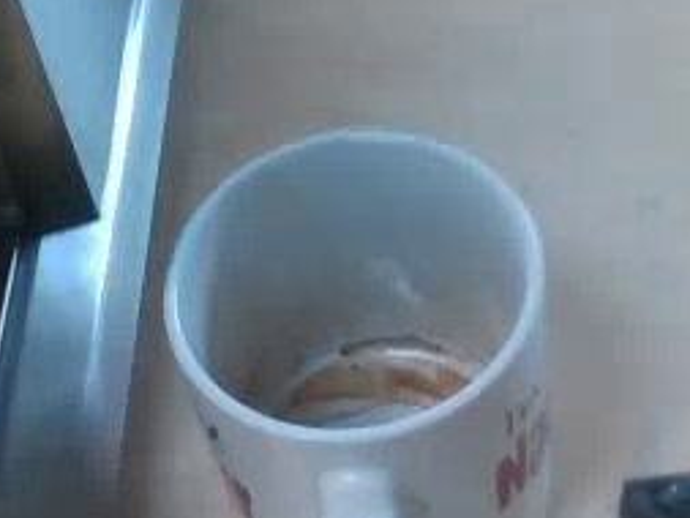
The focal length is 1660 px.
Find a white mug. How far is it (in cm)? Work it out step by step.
Position in the image: (345, 246)
Opposite edges: (231, 489), (542, 372)
Size in pixels = √((542 − 231)² + (489 − 372)²) = 332 px
Physical size ≈ 7.5 cm
Distance = focal length × physical size / size in pixels = 1660 × 7.5 / 332 = 37.5 cm
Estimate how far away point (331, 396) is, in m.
0.42
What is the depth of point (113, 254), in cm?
43.7
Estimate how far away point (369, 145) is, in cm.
38.1
